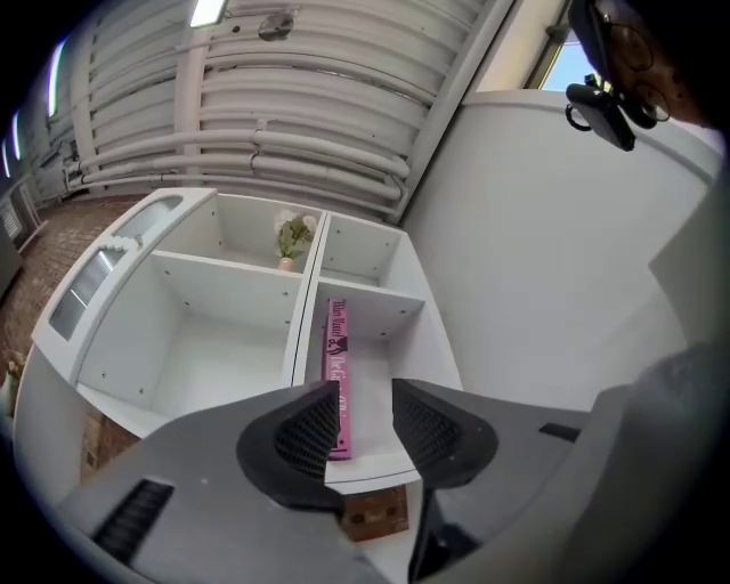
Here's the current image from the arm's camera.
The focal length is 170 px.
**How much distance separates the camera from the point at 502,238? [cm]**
56.0cm or so.

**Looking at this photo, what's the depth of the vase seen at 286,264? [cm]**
I'd estimate 47.4cm.

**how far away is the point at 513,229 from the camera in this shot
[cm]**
I'd say 51.2cm.

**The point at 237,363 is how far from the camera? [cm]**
The depth is 38.5cm.

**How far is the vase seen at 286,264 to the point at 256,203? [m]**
About 0.266m, straight-line.

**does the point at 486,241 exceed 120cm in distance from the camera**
no

